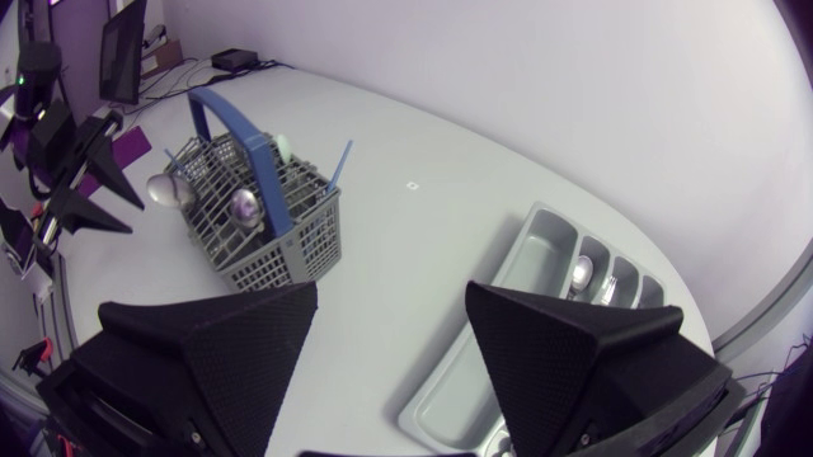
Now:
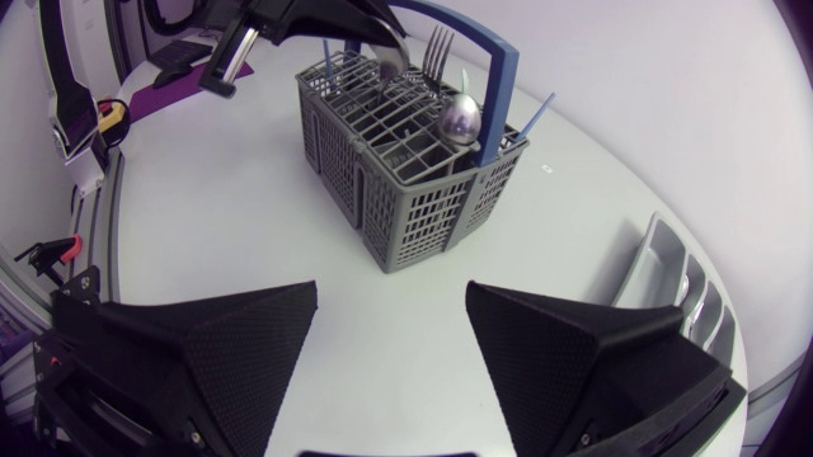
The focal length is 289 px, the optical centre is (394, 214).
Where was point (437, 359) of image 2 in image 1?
[302, 390]
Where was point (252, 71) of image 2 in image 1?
[150, 147]
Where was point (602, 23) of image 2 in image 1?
[465, 15]
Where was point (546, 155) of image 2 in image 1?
[410, 172]
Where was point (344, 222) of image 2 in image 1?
[222, 287]
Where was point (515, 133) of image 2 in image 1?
[326, 186]
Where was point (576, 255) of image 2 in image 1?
[438, 271]
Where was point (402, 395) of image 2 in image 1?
[280, 420]
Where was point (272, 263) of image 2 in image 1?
hidden
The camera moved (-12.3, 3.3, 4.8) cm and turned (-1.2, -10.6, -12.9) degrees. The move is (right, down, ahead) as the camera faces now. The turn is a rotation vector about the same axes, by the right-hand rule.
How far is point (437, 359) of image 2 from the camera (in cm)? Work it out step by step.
In image 1: (302, 390)
Lens distortion: too large to triangulate
Depth by eye ≈ 22.3 cm
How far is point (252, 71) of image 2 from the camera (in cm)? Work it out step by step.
In image 1: (150, 147)
Lens distortion: too large to triangulate
Depth by eye ≈ 57.3 cm
